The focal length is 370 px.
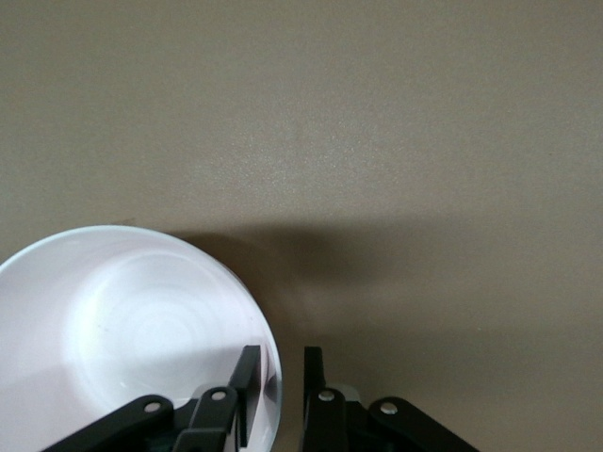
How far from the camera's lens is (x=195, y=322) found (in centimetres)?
17.4

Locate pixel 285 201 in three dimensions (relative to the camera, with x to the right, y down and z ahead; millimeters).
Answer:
(-9, -14, 172)

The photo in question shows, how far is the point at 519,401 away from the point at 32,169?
26.0 cm

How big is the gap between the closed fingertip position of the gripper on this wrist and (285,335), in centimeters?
1.6

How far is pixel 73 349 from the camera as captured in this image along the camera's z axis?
0.172 m

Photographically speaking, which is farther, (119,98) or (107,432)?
(119,98)

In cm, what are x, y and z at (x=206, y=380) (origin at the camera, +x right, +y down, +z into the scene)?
(-4.7, 7.3, 17.5)

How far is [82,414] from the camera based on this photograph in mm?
170

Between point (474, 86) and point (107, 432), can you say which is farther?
point (474, 86)

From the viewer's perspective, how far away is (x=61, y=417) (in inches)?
6.45

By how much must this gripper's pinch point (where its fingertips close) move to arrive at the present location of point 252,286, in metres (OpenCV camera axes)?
(-0.015, -0.035, 0.010)

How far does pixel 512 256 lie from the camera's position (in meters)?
0.174

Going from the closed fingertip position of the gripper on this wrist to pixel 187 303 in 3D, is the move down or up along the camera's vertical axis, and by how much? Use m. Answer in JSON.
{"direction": "up", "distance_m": 0.027}

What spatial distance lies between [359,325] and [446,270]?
0.161 feet

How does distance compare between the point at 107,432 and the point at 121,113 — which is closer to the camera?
the point at 107,432

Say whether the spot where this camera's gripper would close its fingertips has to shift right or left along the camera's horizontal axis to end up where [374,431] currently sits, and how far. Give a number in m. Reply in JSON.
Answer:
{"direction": "right", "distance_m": 0.031}

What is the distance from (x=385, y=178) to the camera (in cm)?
17.2

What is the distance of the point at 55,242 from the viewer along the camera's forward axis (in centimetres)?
13.3

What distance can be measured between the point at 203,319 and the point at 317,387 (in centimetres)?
7.2

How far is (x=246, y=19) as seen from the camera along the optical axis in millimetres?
167

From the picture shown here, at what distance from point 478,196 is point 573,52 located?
0.260 feet

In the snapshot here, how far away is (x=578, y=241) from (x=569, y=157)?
4.0 cm

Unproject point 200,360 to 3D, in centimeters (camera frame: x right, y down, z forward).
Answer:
(-5.0, 6.3, 17.5)

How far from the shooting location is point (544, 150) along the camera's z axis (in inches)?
6.74

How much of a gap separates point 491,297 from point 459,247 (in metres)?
0.029
